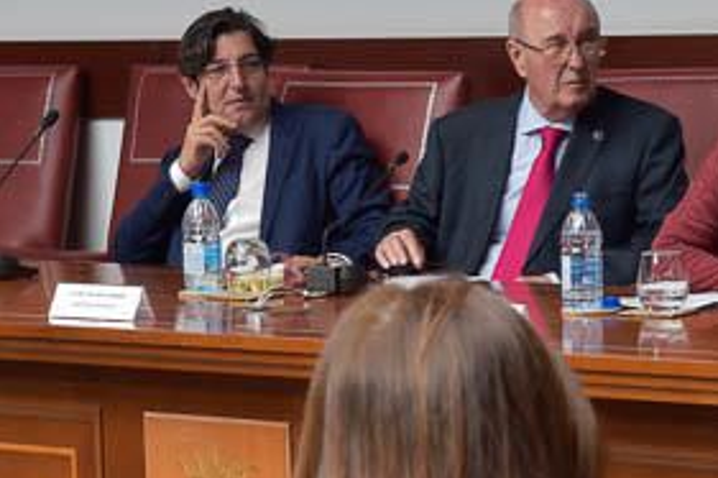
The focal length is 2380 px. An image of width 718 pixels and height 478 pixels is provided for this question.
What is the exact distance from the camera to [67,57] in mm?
6282

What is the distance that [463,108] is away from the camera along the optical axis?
16.4ft

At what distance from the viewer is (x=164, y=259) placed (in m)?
5.19

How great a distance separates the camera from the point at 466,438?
4.86ft

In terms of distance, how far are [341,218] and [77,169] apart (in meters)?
1.40

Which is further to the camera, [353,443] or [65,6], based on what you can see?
[65,6]

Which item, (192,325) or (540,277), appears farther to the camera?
(540,277)

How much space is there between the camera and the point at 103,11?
6.29m

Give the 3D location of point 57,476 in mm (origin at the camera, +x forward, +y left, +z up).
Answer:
(3712, 466, -368)

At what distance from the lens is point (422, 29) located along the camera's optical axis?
582 centimetres

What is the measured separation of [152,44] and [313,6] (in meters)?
0.45

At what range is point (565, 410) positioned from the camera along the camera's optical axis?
5.00ft

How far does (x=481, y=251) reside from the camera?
4.79 meters

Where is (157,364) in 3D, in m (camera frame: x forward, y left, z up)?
(3.51, 0.30, -0.18)

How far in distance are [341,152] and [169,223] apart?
41cm

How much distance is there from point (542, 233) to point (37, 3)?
219 cm

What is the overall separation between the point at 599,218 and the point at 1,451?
140cm

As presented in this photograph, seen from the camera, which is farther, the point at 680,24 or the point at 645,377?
the point at 680,24

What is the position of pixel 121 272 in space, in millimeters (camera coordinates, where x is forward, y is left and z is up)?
(4543, 448, -64)

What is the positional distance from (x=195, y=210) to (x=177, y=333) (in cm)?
74

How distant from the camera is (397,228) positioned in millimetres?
4887

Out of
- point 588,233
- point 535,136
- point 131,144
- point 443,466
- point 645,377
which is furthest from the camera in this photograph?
point 131,144

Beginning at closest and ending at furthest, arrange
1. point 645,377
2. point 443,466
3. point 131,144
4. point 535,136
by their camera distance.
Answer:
point 443,466 → point 645,377 → point 535,136 → point 131,144
